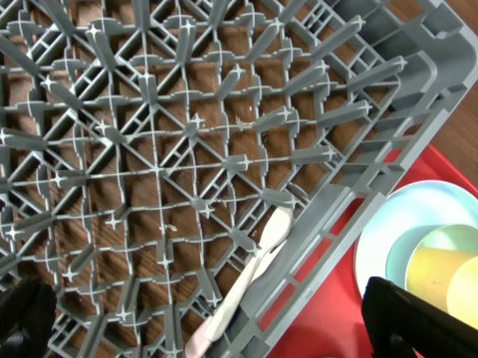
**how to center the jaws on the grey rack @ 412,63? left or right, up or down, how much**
right by 8.4 inches / up by 1.4 inches

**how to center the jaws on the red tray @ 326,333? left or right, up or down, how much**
right by 5.4 inches / down by 10.0 inches

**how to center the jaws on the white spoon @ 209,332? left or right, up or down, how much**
right by 0.0 inches / down by 8.0 inches

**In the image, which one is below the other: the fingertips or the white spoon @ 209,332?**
the white spoon @ 209,332

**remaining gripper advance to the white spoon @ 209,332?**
5.8 inches

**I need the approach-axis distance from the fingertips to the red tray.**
7.4 inches

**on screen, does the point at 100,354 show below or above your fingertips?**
below

